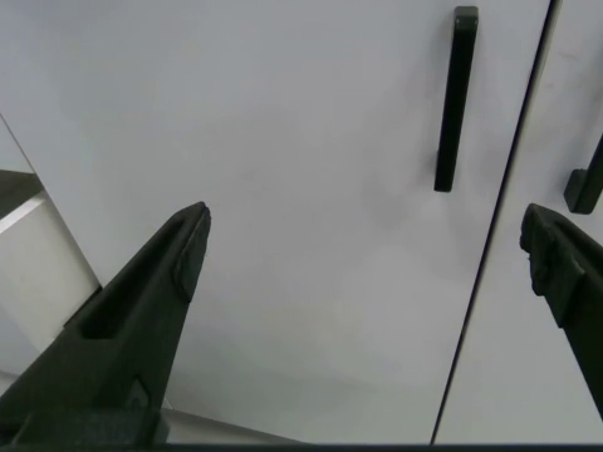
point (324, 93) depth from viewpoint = 25.7 cm.
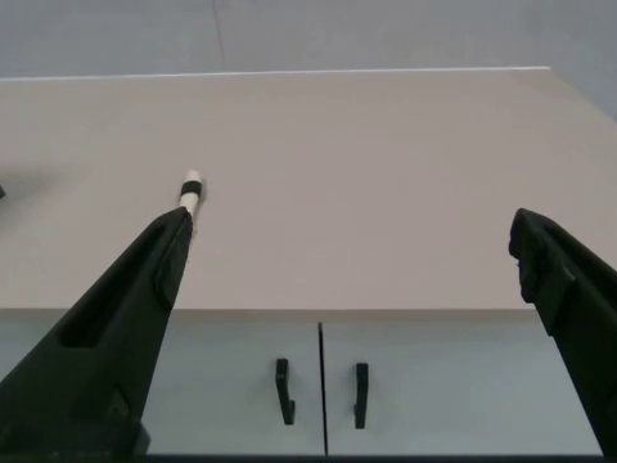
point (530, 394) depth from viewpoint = 39.4 cm.
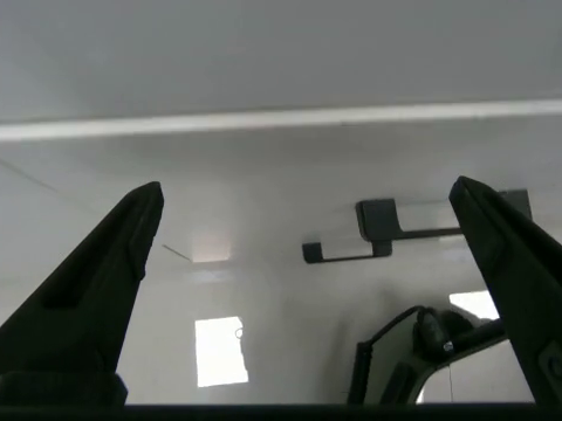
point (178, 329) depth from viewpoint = 64.3 cm.
